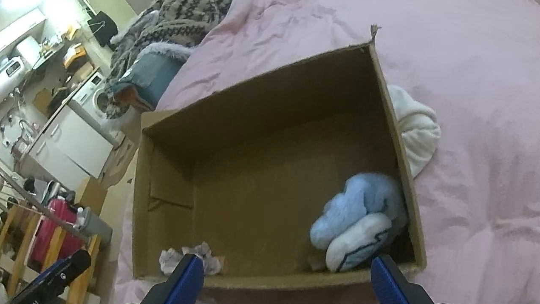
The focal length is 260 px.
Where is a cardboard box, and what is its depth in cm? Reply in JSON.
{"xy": [172, 201], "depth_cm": 32.4}
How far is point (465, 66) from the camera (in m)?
0.318
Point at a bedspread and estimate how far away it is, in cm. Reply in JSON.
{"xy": [504, 108], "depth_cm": 24.8}
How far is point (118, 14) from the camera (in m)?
2.258
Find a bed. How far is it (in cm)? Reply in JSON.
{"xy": [504, 150], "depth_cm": 22.5}
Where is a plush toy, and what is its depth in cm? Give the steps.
Position in the image: (359, 223)
Endpoints: (340, 193), (380, 247)
Apparent size = √((380 - 340)² + (247 - 193)²) = 67 px
Real size ≈ 5.5 cm
Distance from the camera = focal length · real size / apparent size = 260 · 5.5 / 67 = 21.3 cm
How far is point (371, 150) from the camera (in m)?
0.275
